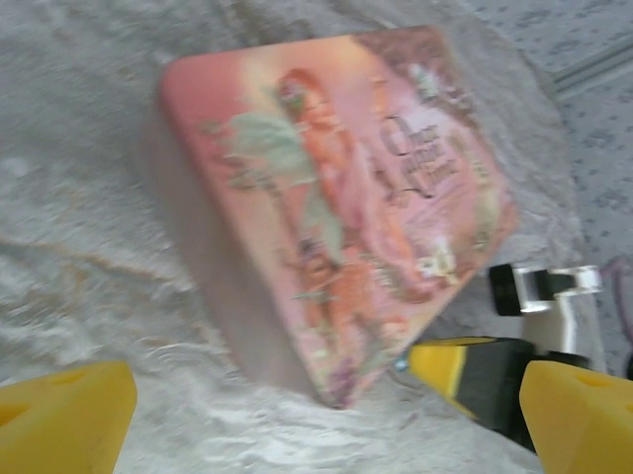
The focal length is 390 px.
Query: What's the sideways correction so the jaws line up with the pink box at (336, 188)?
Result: 0.3 inches to the right
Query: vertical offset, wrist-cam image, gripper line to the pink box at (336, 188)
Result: 0.2 inches up
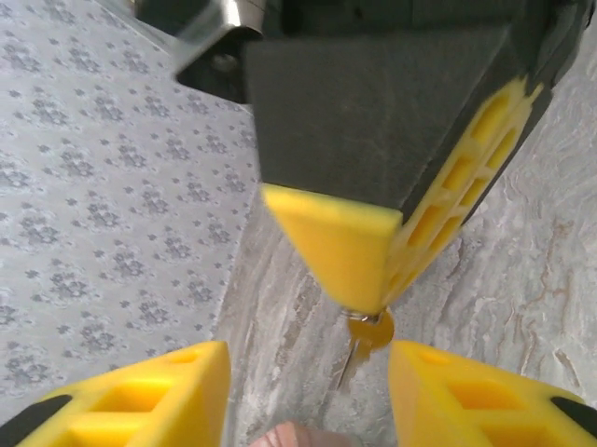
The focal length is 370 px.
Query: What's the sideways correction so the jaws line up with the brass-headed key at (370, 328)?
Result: 0.8 inches to the right
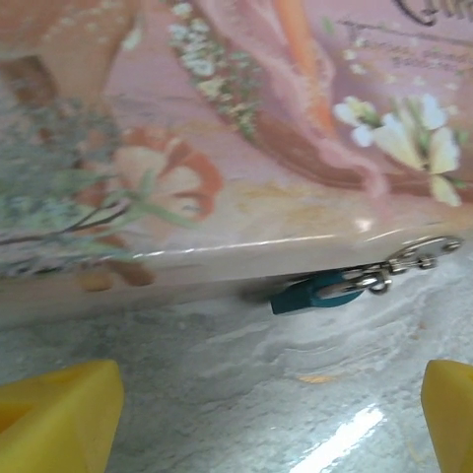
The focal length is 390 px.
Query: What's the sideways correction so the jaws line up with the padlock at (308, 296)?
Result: 0.5 inches to the right
